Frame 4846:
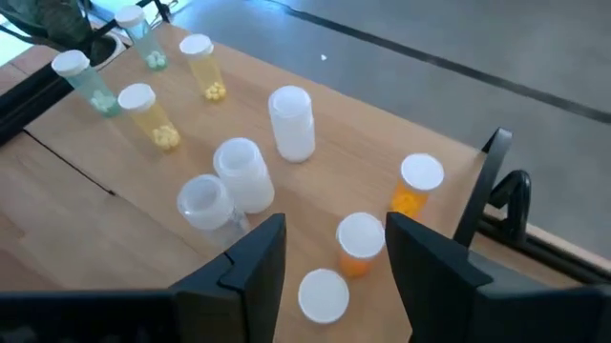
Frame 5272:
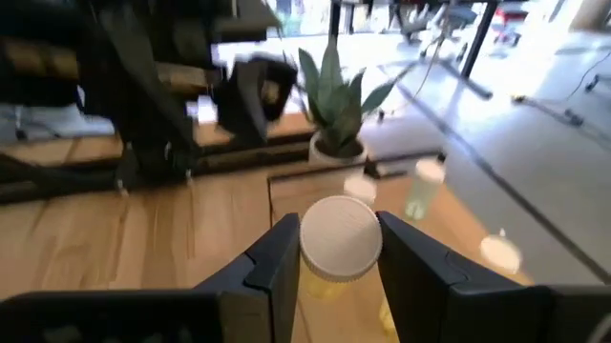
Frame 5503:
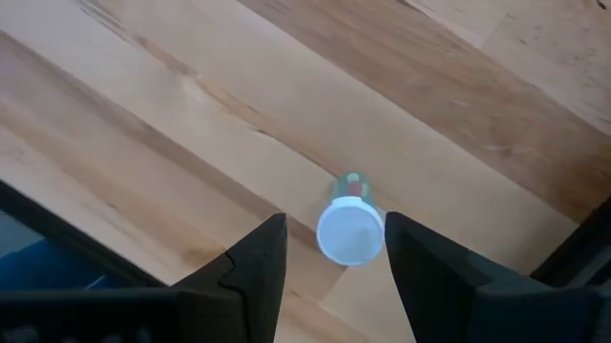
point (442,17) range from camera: 154 millimetres
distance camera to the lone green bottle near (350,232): 119 millimetres
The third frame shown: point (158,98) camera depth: 182 millimetres
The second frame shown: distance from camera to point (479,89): 2793 millimetres
